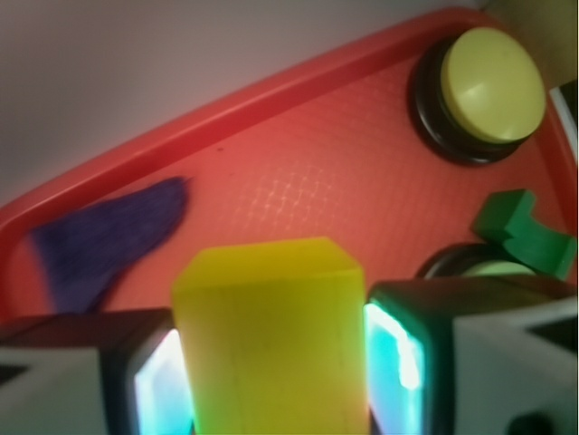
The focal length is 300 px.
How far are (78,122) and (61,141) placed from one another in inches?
0.65

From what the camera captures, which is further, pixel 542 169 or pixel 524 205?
pixel 542 169

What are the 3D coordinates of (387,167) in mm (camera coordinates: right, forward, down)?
(74, 194, -36)

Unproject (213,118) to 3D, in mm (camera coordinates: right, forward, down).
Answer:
(-36, 176, -61)

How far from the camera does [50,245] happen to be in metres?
0.175

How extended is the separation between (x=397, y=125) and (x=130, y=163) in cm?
17.1

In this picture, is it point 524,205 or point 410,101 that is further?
point 410,101

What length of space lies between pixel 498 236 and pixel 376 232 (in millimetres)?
73

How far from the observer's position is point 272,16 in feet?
0.630

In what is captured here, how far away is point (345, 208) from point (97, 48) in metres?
0.194

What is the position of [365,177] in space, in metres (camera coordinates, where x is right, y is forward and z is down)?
(0.059, 0.193, -0.029)

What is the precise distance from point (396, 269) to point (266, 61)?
16.0cm

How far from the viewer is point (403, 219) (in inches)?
7.65

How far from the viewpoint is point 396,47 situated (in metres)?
0.183

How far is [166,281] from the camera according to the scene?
0.185 metres

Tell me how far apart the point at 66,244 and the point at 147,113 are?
9.4 cm

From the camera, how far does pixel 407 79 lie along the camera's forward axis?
0.643ft

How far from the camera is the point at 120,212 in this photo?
176 mm

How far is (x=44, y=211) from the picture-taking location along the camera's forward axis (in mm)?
176

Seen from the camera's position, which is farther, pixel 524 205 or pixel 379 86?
pixel 379 86

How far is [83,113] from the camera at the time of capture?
183mm
